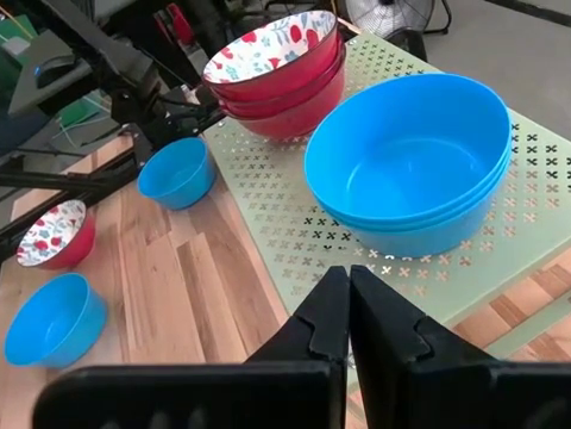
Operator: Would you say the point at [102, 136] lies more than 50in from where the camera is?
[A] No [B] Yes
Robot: [B]
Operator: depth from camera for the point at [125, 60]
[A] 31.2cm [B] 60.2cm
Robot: [B]
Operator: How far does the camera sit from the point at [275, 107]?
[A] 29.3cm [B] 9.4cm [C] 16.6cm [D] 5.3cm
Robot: [A]
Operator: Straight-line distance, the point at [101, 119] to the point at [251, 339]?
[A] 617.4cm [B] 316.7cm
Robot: [B]
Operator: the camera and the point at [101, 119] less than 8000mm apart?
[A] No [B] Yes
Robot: [B]
